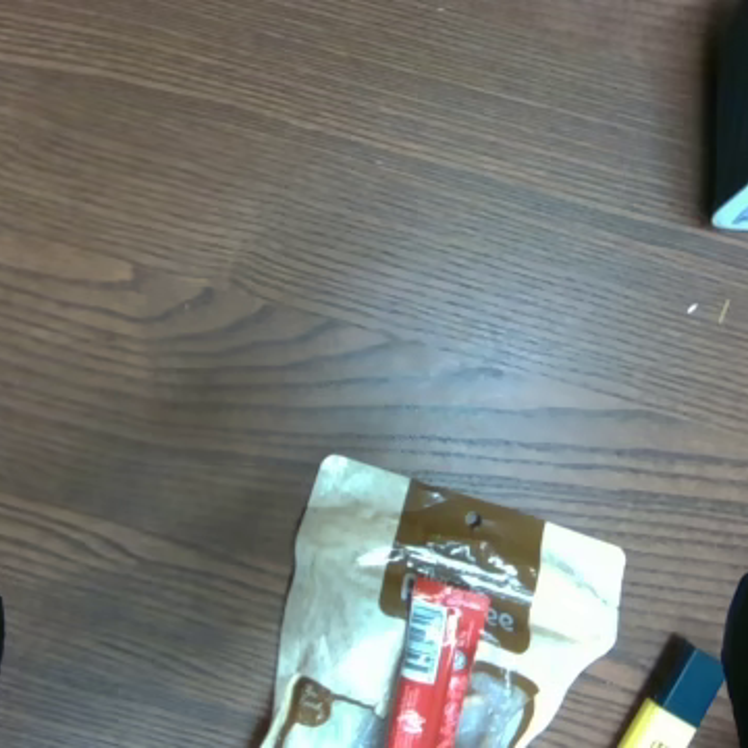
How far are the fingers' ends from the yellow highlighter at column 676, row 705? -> 11.5 inches
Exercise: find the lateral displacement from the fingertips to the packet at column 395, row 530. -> Right: 0.7 inches
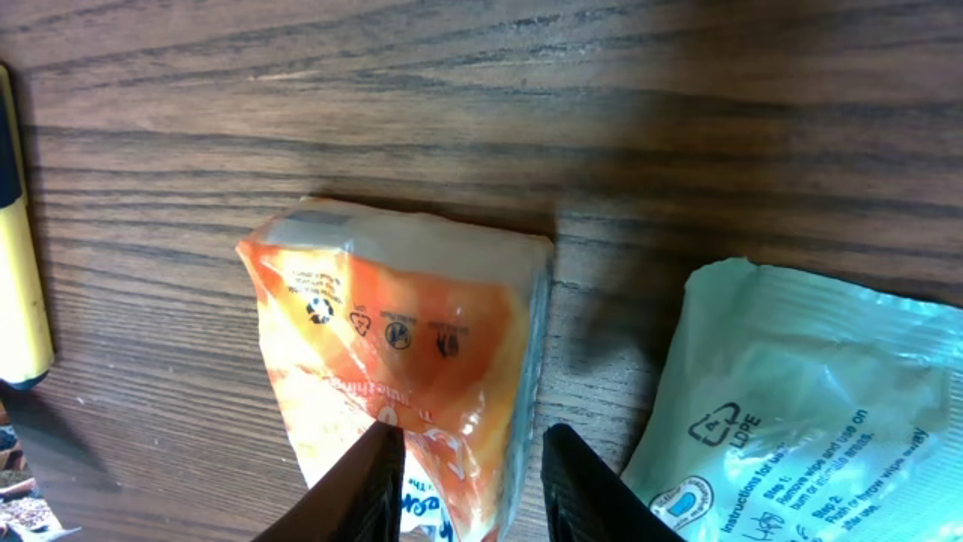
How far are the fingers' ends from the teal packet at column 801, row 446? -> 2.2 inches
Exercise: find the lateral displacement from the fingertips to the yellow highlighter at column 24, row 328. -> Left: 5.4 inches
